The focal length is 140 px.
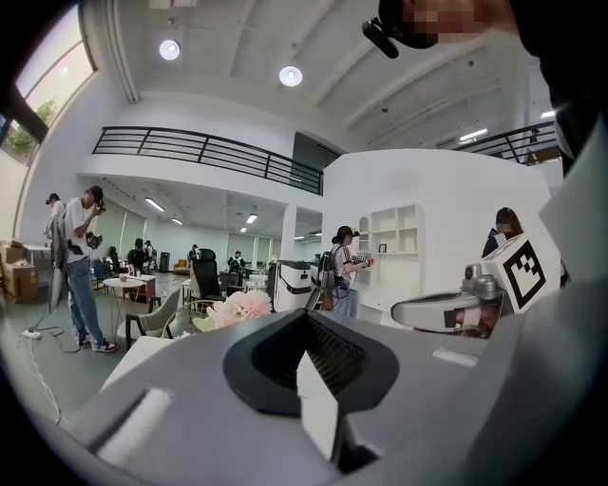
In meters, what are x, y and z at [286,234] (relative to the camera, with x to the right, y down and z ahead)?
(-0.363, -0.130, 3.150)

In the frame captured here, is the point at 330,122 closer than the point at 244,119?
No

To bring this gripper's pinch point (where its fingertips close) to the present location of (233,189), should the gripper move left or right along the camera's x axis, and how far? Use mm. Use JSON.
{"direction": "left", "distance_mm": 1423}

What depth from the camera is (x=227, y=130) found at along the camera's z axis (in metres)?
2.760

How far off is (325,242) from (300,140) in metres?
3.786

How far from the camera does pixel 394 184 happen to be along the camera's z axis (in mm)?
2018

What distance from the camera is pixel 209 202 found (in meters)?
3.622

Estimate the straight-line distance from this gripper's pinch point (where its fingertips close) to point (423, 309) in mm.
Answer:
121

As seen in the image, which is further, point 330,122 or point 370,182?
point 330,122

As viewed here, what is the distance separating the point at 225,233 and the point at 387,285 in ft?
19.610

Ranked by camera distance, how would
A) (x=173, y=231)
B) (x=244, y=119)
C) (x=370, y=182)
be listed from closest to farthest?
(x=370, y=182), (x=244, y=119), (x=173, y=231)

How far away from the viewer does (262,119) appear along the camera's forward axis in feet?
10.576

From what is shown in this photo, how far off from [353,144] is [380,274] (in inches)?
192.73

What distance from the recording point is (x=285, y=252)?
122.36 inches

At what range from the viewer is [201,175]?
7.762 feet

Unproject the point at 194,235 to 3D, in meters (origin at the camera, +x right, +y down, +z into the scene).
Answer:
(-4.709, -0.213, 5.380)

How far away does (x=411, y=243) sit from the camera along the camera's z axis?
1.693m

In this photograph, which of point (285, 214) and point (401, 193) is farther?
point (285, 214)

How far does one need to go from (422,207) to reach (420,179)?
430mm

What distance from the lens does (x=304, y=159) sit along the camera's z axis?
4.627 meters

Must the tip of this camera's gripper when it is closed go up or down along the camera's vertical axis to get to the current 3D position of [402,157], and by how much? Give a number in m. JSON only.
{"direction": "up", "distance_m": 1.438}

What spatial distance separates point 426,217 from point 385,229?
0.640 metres

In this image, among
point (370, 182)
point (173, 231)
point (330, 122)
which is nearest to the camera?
point (370, 182)

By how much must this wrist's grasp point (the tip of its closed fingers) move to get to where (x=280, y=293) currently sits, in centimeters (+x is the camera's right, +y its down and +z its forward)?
(-35.0, 77.0, 202.5)

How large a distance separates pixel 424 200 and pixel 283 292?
245.6cm

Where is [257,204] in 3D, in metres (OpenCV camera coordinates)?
(-1.241, -1.005, 3.812)

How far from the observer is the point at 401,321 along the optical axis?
0.438 ft
